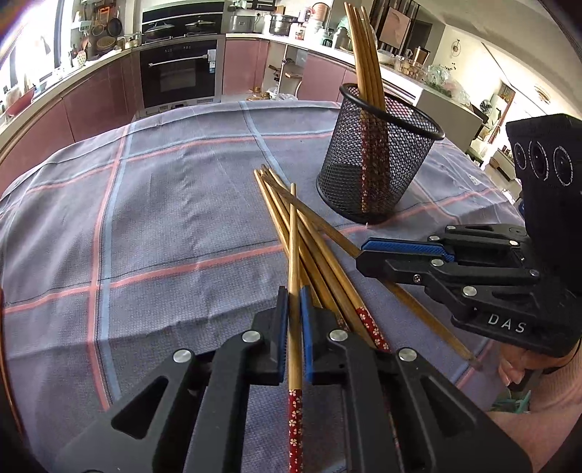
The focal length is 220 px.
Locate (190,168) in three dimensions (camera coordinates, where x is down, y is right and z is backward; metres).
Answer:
(-0.064, -0.099, -0.193)

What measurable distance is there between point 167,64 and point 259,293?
7.791 ft

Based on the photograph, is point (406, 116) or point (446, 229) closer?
point (446, 229)

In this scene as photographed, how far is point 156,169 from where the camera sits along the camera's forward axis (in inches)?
7.29

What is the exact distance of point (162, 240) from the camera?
14.3 cm

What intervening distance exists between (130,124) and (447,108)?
93.9 cm

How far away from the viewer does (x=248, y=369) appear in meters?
0.066

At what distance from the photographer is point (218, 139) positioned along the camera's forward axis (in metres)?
0.228

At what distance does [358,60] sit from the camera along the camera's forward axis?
0.143m

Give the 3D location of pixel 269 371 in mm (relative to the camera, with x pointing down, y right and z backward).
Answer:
(46, -8, -65)

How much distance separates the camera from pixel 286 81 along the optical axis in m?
1.427

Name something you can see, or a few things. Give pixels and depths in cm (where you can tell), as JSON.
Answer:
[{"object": "table", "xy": [164, 218], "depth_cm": 15.4}, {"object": "mesh holder", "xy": [378, 160]}]

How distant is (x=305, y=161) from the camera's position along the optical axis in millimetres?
232

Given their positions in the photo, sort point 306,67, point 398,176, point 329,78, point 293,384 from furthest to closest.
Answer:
point 306,67 → point 329,78 → point 398,176 → point 293,384

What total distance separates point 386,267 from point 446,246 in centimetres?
4.7

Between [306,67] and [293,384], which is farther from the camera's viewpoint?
[306,67]

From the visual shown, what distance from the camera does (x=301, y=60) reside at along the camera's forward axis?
119.7cm

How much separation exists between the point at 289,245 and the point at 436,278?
9.6cm
